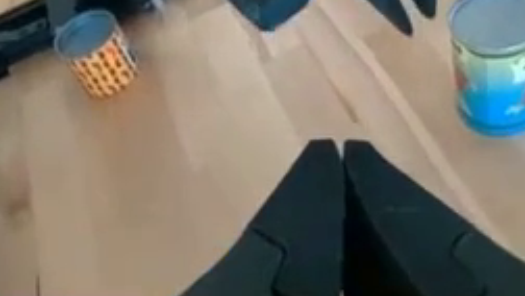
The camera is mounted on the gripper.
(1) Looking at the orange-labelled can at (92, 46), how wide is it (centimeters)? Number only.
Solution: 5.9
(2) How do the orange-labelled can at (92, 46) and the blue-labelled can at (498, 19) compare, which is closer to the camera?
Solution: blue-labelled can
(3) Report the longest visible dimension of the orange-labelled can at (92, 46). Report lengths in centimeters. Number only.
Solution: 8.4
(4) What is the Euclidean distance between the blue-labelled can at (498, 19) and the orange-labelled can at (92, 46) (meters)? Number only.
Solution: 0.370
